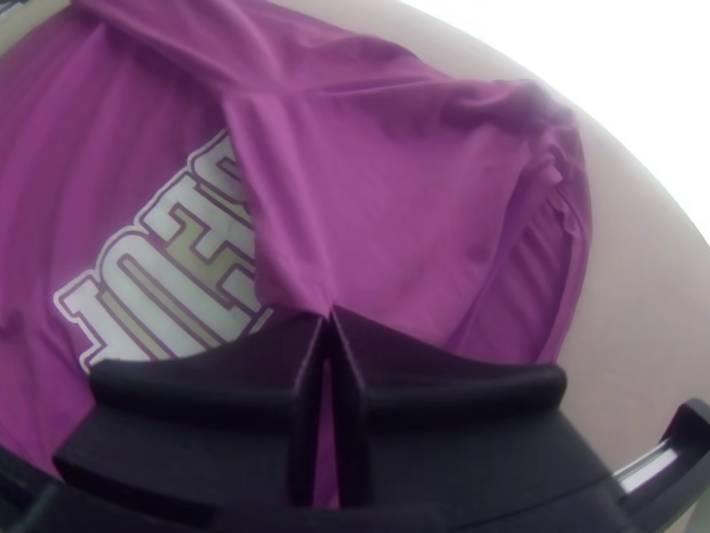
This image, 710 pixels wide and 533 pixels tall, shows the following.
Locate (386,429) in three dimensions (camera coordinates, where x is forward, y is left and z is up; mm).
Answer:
(40, -4, -21)

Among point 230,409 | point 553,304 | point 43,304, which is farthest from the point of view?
point 553,304

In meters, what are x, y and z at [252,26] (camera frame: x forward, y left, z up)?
(0.192, 0.072, 0.173)

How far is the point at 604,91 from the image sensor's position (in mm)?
298

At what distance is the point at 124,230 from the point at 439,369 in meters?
0.169

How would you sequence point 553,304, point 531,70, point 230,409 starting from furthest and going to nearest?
point 531,70 → point 553,304 → point 230,409

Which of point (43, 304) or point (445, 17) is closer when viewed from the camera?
point (43, 304)

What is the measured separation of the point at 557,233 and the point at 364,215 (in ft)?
0.423

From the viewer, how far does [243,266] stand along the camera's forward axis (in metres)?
0.155

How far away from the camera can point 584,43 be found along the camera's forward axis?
327 millimetres

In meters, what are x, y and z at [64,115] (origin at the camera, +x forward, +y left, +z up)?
(0.164, 0.218, 0.106)

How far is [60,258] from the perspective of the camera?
13.4 cm

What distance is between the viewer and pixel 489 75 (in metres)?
0.246

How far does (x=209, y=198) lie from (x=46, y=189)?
12.2 cm

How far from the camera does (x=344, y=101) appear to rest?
180mm

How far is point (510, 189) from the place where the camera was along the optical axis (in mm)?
170

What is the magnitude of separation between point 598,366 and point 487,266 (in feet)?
0.354

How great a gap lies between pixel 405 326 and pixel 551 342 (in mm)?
90

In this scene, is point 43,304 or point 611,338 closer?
point 43,304

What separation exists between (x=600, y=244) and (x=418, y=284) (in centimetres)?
15.9

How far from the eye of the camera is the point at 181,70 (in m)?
0.185

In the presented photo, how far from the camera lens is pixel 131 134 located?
0.168 m

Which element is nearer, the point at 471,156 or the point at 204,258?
the point at 204,258
